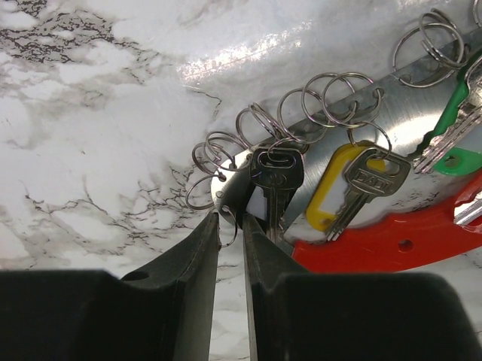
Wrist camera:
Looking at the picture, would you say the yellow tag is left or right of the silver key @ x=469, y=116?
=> left
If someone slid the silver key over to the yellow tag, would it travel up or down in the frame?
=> down
